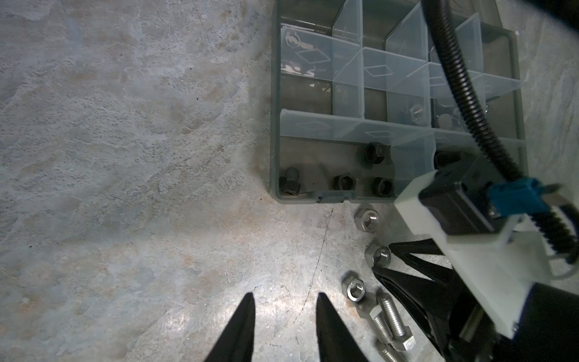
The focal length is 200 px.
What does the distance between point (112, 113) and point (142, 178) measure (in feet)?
0.196

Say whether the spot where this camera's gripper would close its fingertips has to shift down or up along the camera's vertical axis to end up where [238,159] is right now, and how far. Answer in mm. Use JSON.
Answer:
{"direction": "up", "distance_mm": 76}

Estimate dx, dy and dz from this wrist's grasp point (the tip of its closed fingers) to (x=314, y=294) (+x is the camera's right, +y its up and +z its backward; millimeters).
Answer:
(31, -55, -119)

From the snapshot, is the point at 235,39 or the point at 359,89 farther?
the point at 235,39

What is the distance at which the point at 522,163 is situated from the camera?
0.237m

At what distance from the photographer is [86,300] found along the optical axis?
0.166m

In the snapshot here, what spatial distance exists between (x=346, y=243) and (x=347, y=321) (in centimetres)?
7.7

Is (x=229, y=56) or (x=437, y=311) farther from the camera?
(x=229, y=56)

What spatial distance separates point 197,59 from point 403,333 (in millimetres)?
340

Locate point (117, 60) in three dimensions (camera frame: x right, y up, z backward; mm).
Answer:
(-153, 107, -185)

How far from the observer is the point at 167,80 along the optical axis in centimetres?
19.4

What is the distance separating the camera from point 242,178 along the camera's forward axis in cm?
20.4

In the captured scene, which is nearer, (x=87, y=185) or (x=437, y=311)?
(x=437, y=311)

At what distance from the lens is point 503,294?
120 mm

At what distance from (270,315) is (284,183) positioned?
0.122 meters

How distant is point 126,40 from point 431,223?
285mm

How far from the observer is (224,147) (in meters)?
0.203

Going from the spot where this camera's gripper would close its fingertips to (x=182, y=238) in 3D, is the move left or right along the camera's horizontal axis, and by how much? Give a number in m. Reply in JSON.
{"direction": "left", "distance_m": 0.093}

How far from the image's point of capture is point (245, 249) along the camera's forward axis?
20.0 cm

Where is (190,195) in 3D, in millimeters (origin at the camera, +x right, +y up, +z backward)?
(-89, -8, -192)

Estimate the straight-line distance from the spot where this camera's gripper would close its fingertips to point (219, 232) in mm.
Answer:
119

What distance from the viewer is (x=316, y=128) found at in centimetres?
18.9

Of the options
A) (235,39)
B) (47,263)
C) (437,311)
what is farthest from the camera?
(235,39)

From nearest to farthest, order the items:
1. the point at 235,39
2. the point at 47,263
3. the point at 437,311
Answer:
the point at 437,311
the point at 47,263
the point at 235,39

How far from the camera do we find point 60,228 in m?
0.166

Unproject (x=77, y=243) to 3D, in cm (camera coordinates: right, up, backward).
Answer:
(-17.2, -4.4, -16.8)

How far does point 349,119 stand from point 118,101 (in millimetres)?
205
